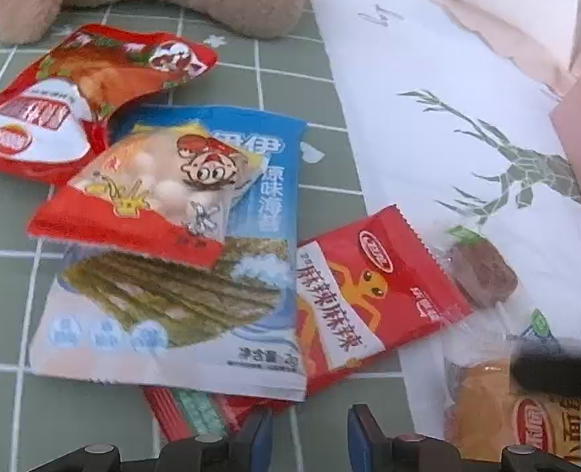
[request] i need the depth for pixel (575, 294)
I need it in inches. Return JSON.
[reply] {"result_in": 10.4}
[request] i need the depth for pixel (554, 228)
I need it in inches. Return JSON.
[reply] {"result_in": 11.5}
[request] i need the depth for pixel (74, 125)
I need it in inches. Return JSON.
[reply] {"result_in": 8.1}
